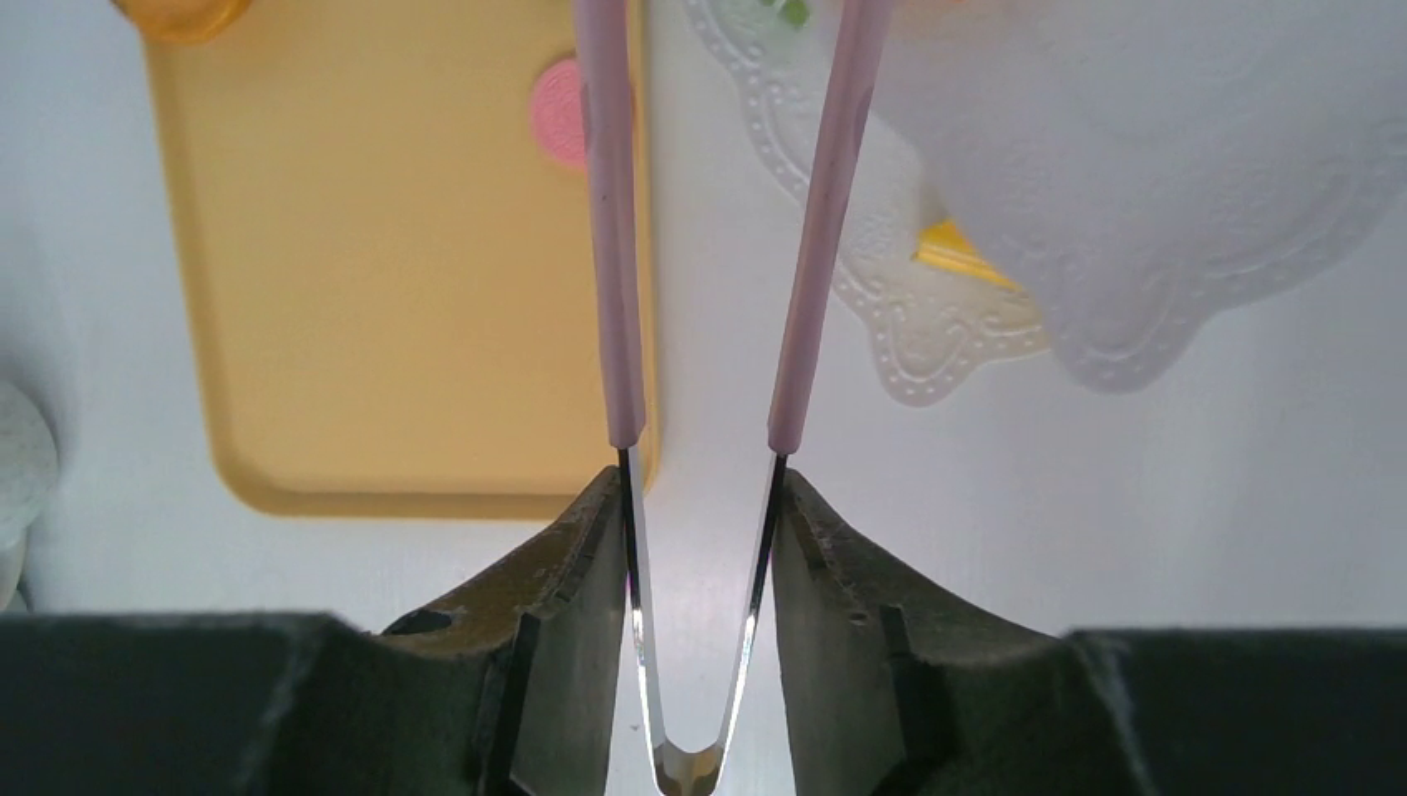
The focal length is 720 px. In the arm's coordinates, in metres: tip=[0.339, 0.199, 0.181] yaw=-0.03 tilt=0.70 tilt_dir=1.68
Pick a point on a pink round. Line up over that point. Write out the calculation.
Pink round: pixel (559, 131)
Spot straight below the gripper: (748, 360)
Error right in the image ~ -0.082 m
Error up in the image ~ 0.097 m
Image right, in the arm's axes = (cos(yaw), sin(yaw)) = (cos(-0.03), sin(-0.03)) = (1.000, -0.030)
Image up, in the arm's axes = (-sin(yaw), cos(yaw)) = (0.030, 1.000)
Move = error right * image right + error up * image up = -0.082 * (1.000, -0.030) + 0.097 * (0.030, 1.000) = (-0.079, 0.099) m
New position = tip + move = (0.339, 0.199) + (-0.079, 0.099) = (0.260, 0.298) m
Distance to move = sqrt((-0.079)**2 + 0.099**2) = 0.127 m
Lined up to begin with (within 0.02 m)? 0.127 >= 0.02, so no
